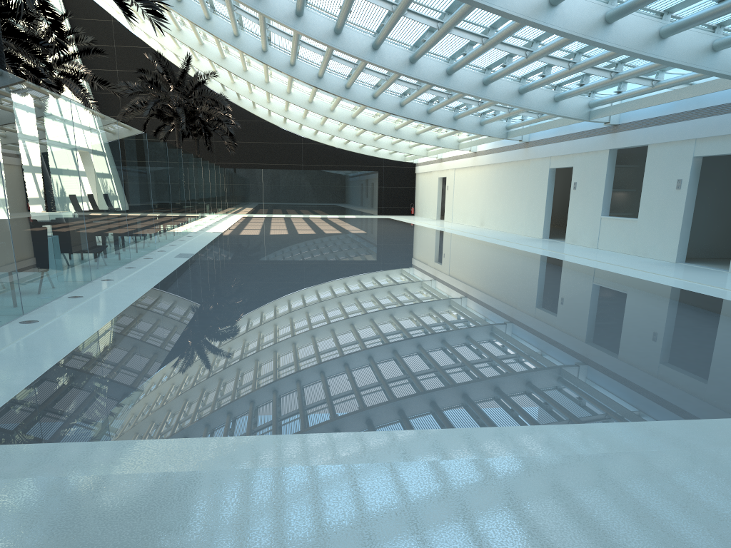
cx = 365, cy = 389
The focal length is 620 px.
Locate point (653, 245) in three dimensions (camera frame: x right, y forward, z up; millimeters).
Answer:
(6892, 14891, 3446)

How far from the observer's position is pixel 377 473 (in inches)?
130

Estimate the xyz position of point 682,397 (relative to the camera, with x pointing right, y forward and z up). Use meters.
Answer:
(2.44, 4.78, -0.06)

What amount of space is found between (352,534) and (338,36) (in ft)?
49.3

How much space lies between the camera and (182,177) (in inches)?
782

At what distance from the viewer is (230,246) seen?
17.0m

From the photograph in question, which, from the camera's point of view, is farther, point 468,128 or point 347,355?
point 468,128

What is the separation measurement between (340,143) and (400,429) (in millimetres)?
37499

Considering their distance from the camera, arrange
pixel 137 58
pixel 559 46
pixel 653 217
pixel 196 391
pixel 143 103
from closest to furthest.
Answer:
1. pixel 196 391
2. pixel 559 46
3. pixel 653 217
4. pixel 143 103
5. pixel 137 58

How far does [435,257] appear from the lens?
49.2 feet

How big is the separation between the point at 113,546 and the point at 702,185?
52.7 feet

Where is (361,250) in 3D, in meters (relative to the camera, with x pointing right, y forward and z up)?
(-0.10, 16.53, 3.71)

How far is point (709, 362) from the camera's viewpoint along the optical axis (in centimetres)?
583

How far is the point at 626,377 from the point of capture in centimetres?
531

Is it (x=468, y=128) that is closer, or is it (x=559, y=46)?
(x=559, y=46)

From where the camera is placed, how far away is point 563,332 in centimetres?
698

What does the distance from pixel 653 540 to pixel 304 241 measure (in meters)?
17.4

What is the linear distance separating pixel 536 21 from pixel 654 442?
8390mm

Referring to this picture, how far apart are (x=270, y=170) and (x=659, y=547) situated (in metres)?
38.0

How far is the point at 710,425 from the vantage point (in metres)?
4.19

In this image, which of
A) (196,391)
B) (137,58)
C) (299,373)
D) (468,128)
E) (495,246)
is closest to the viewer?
(196,391)

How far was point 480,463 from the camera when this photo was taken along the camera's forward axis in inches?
136
